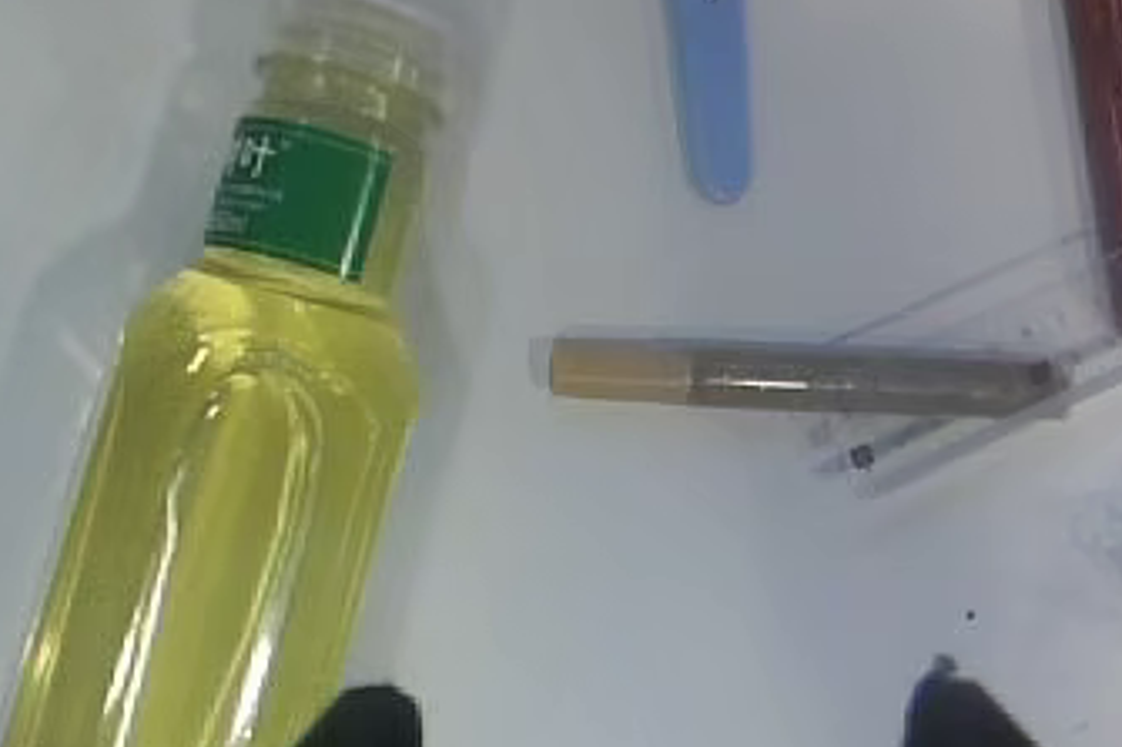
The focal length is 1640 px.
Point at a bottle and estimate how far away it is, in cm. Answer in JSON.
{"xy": [189, 634], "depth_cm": 30.8}
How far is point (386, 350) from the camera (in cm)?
32.8
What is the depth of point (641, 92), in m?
0.39
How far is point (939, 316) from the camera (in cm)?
40.2
